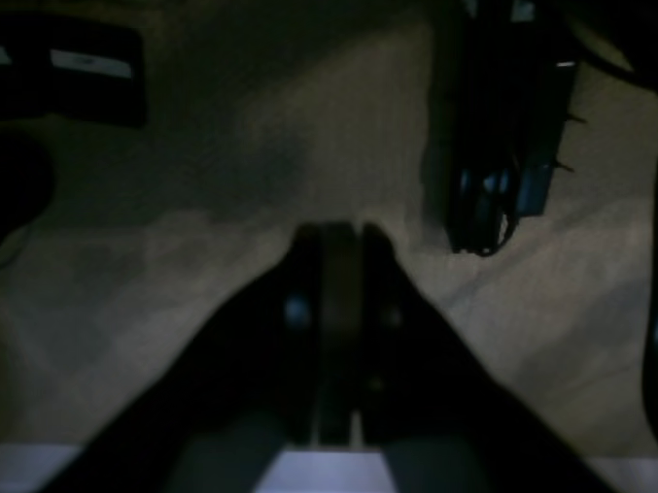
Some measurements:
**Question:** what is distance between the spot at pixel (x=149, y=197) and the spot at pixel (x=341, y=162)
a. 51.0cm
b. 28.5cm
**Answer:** b

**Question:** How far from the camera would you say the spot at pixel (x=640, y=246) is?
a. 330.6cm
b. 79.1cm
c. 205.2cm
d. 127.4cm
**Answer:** b

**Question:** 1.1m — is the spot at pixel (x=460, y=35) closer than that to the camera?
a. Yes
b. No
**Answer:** a

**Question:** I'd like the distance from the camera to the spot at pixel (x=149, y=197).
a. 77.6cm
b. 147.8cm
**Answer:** a

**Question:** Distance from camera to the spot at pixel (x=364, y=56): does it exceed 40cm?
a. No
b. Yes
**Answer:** b

